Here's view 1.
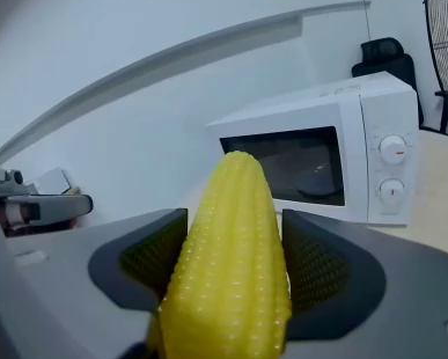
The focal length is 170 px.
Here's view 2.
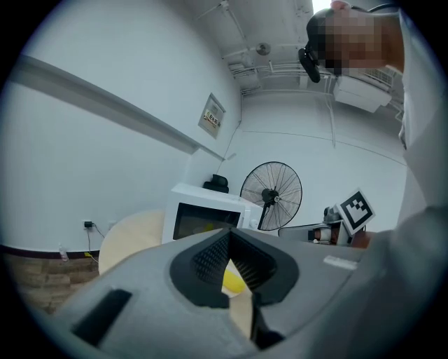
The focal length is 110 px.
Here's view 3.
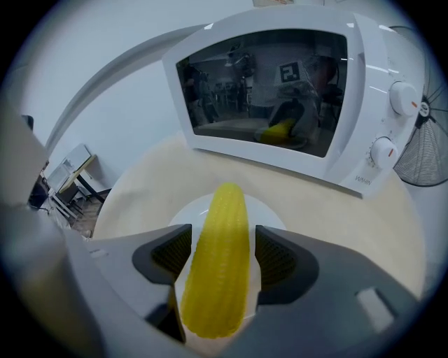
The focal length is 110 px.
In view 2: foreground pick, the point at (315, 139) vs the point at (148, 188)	The point at (148, 188).
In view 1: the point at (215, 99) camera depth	1181mm.
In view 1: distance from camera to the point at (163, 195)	1574mm.
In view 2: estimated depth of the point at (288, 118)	1586mm.
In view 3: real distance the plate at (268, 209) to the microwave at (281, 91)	160mm.
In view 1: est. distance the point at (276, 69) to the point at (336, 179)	1116mm.
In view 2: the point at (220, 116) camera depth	1606mm.
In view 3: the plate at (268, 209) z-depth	133mm.
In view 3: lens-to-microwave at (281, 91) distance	110mm.
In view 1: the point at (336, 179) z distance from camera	291mm.
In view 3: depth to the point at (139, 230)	138mm.
